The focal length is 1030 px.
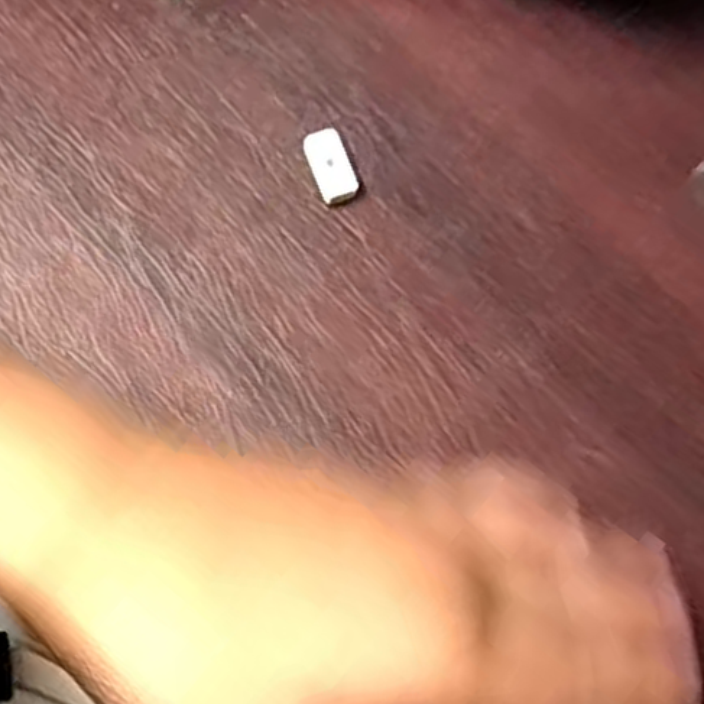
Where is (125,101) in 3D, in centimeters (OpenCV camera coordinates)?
(-8.4, -9.2, 38.2)

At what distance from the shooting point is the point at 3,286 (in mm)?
355

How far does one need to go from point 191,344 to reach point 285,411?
4.0cm

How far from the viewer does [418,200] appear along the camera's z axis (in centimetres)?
38.0

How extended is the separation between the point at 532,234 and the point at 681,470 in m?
0.096

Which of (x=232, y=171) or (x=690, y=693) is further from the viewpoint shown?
(x=232, y=171)

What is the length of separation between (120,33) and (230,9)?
0.043m

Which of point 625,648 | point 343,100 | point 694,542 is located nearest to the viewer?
point 625,648

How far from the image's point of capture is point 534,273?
14.55 inches

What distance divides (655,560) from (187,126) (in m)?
0.220

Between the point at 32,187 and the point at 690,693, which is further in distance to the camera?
the point at 32,187

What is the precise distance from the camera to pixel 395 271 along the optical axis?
371 mm

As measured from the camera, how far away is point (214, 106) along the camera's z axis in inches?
15.00

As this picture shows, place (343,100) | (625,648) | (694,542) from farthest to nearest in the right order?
(343,100)
(694,542)
(625,648)

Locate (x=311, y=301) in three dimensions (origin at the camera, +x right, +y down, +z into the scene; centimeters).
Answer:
(-1.5, -1.7, 36.3)

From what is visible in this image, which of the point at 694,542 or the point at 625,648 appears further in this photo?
the point at 694,542

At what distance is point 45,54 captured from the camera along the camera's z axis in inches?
15.19

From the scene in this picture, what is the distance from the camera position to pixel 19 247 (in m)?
0.361

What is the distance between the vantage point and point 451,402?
0.353 metres

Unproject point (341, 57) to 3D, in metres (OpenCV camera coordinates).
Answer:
(-0.005, -0.109, 0.398)

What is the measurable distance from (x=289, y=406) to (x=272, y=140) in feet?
0.330

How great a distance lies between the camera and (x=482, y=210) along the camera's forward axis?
380 mm

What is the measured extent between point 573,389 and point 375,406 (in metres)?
0.067
